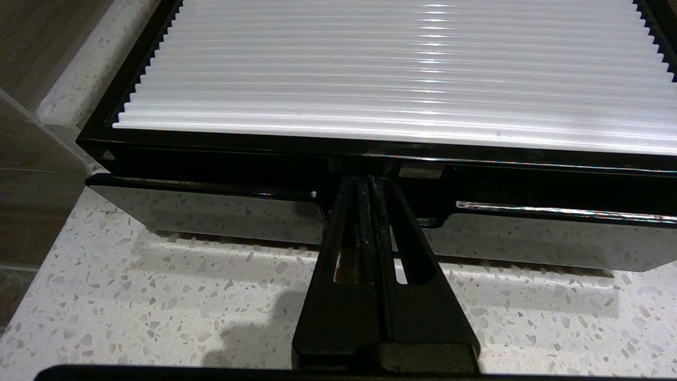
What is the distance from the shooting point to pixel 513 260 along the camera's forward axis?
140 millimetres

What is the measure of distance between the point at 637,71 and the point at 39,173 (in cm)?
29.1

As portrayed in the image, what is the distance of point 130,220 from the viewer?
177 millimetres

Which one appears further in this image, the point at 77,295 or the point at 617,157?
the point at 77,295

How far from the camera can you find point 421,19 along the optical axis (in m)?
0.14

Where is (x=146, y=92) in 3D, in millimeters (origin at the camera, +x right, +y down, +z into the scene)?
(-72, -38, 129)

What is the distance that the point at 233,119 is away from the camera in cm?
11.9

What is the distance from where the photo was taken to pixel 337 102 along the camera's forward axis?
11.9 cm

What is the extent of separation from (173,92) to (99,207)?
0.10m

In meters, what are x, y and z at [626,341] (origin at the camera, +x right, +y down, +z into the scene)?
(0.116, 0.059, 0.139)

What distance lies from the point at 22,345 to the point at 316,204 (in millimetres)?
147

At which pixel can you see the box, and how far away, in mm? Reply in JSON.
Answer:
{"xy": [222, 211], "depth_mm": 131}

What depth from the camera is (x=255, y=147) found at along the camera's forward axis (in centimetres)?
11.1

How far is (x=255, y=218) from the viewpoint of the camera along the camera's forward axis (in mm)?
133

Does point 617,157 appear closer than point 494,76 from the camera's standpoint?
Yes

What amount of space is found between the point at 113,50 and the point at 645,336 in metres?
0.28

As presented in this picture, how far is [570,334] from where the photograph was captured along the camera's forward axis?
0.460ft

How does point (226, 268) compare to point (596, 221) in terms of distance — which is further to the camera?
point (226, 268)
